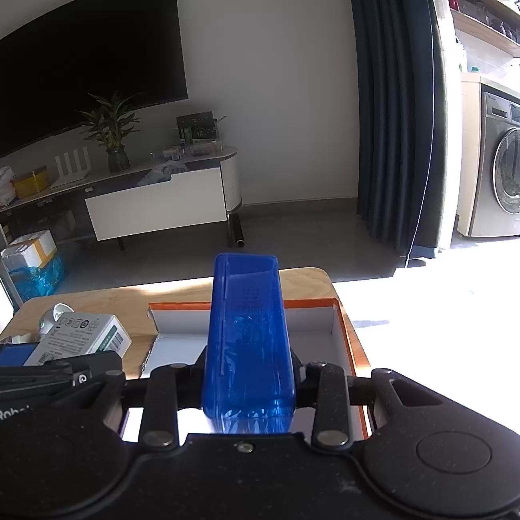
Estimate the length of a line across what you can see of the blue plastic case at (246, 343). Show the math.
True span ≈ 2.9 cm
Edge pixels: (207, 341), (290, 347)
Span in the image = √((290 - 207)² + (347 - 341)²) = 83 px
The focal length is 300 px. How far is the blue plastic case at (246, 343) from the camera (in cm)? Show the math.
Distance from the camera = focal length · true span / span in the image = 300 · 2.9 / 83 = 10.5 cm
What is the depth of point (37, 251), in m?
1.10
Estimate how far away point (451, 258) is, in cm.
112.0
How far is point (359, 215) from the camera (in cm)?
150.5
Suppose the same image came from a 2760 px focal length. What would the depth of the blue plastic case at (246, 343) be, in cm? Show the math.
Distance from the camera = focal length · true span / span in the image = 2760 · 2.9 / 83 = 96.4 cm
